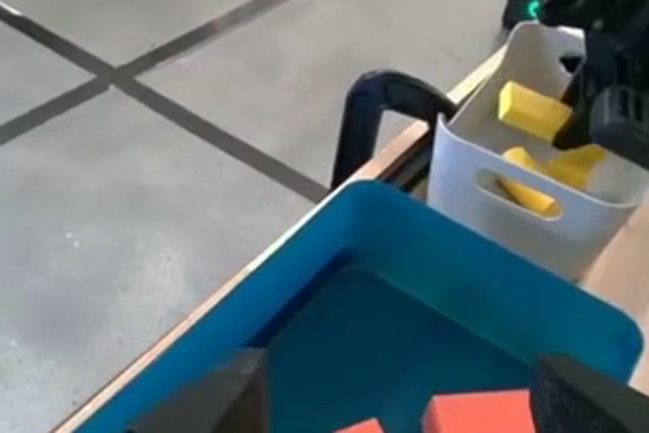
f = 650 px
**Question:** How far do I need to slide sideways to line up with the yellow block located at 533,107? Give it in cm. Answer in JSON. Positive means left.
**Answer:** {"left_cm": -11.4}

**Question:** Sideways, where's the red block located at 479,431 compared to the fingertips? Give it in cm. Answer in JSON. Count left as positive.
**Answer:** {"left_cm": -5.3}

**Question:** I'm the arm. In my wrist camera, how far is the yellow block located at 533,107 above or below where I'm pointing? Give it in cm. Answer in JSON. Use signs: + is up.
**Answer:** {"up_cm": 0.9}

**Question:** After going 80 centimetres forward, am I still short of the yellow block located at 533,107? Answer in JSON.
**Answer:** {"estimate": false}

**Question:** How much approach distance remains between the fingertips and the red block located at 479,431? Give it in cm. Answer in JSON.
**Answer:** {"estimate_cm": 18.2}

